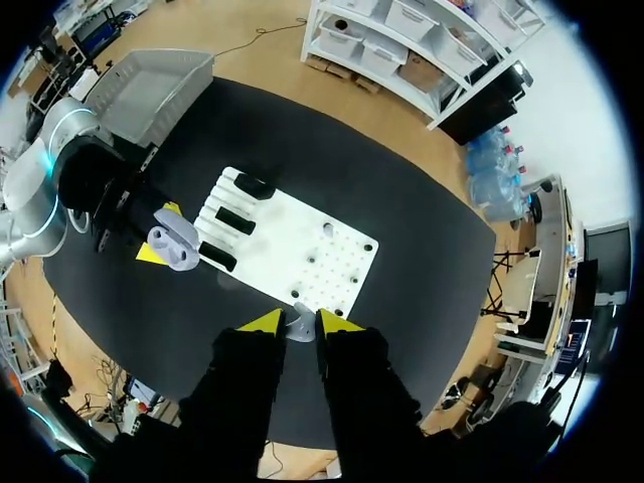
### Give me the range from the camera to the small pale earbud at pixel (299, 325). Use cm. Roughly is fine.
Somewhere near 11 cm.

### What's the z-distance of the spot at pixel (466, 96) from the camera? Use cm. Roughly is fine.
Roughly 88 cm.

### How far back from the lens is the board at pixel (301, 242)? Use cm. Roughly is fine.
Maybe 34 cm.

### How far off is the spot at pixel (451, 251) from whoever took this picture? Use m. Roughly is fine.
The spot at pixel (451, 251) sits about 0.40 m away.

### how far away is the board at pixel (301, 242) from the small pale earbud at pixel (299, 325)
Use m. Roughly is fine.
~0.23 m

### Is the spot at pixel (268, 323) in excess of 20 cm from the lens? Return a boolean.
False

